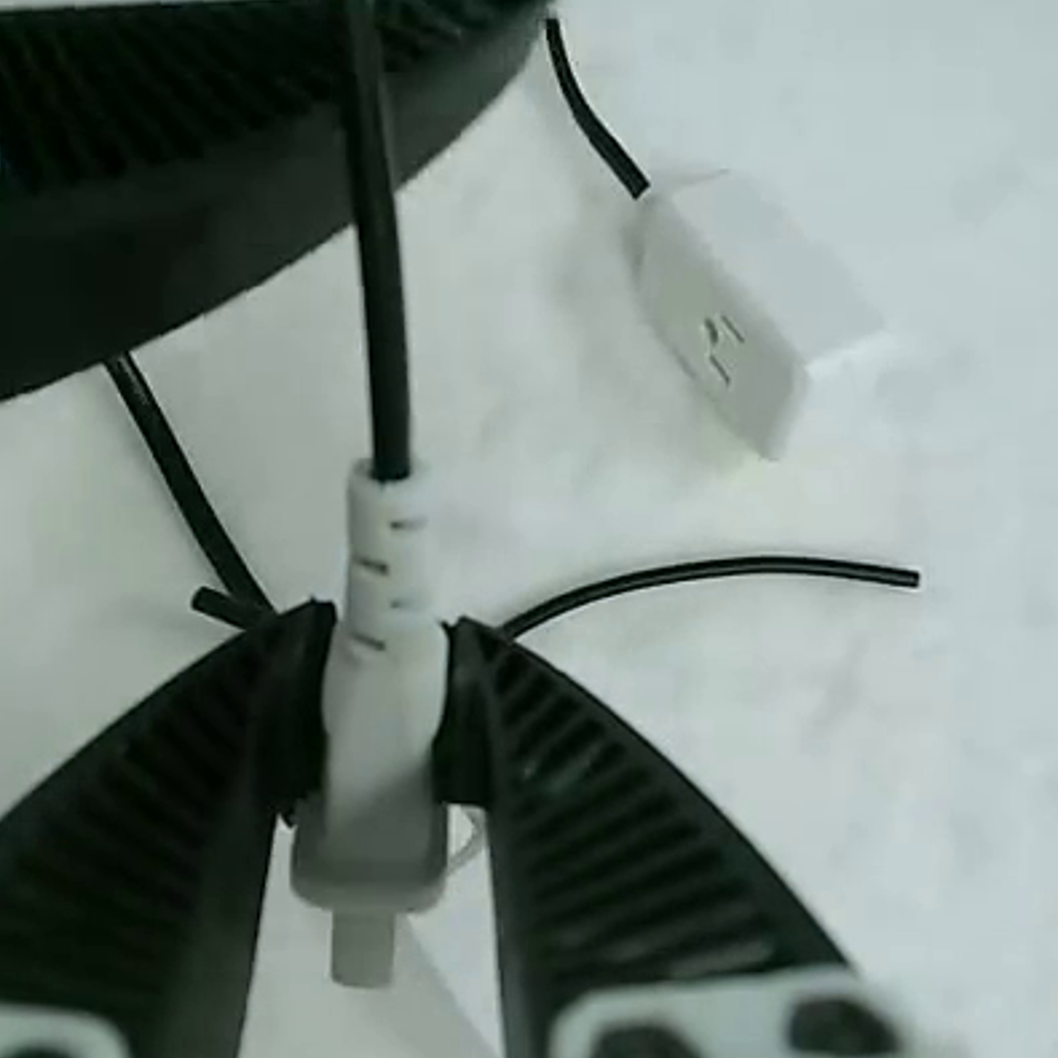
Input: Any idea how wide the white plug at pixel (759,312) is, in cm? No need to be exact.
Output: 3 centimeters, roughly.
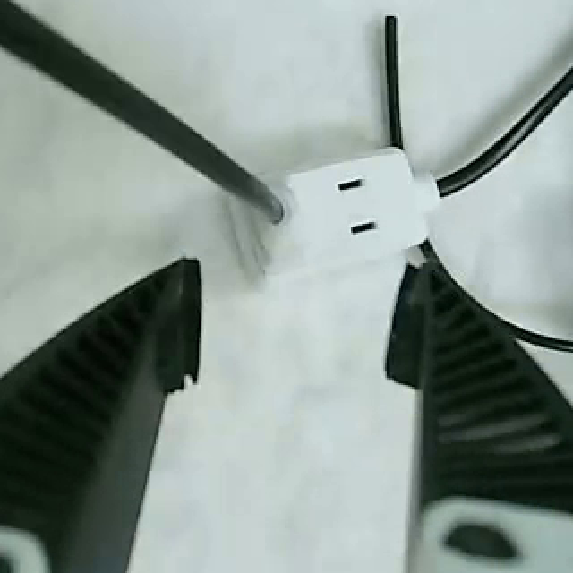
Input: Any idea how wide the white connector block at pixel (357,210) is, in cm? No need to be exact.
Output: 3 centimeters, roughly.
